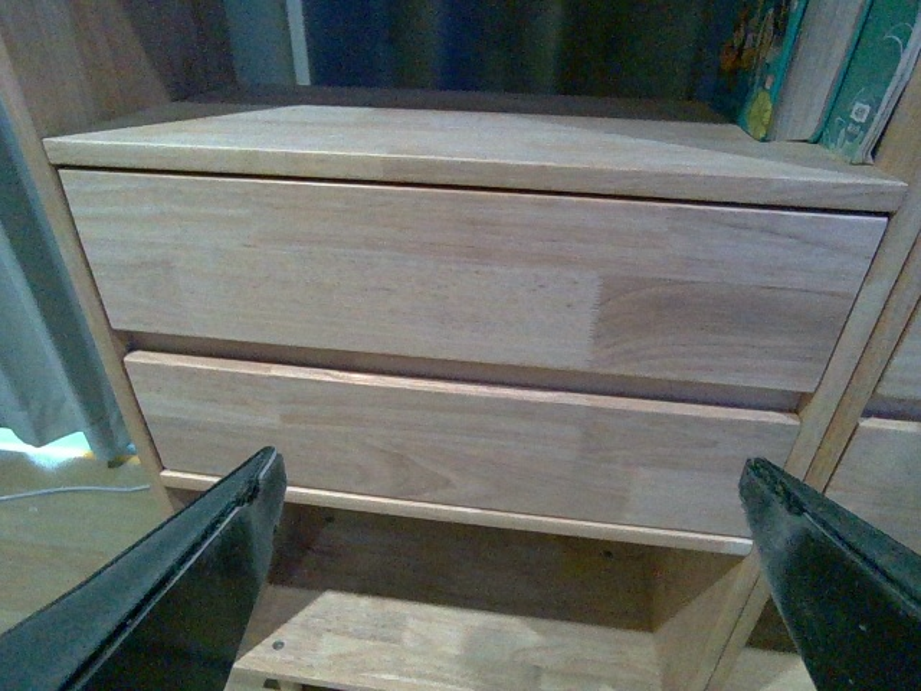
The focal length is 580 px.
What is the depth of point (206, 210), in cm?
40.2
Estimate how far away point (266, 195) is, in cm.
38.9
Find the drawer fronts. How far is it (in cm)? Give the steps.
Position in the image: (462, 274)
Opposite edges: (89, 264), (846, 313)
Size in the image = sqrt((846 - 89)**2 + (313 - 264)**2) = 759 px
Physical size ~ 54.9 cm
Depth = focal length * physical size / size in the image = 580 * 54.9 / 759 = 42.0 cm
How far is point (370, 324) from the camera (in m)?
0.432
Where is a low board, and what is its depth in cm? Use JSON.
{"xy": [430, 649], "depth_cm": 73.0}
